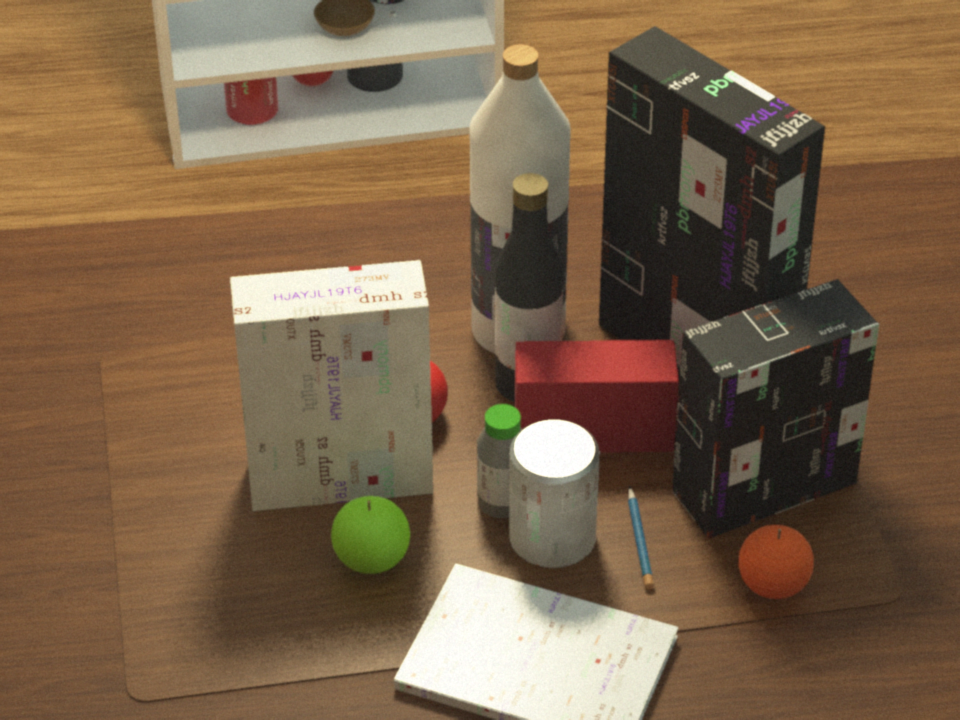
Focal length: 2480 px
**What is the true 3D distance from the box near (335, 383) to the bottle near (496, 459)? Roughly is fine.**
approximately 15 centimeters

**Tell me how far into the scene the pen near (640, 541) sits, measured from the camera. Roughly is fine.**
approximately 211 centimeters

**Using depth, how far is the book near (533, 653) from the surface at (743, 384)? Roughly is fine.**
approximately 28 centimeters

